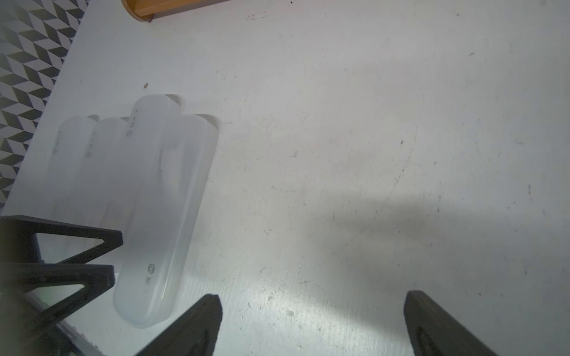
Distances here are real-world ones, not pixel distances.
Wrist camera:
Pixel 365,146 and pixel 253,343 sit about 18.4 centimeters from each other.
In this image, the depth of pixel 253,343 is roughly 16.9 centimeters.
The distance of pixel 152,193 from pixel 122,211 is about 5.2 centimeters.
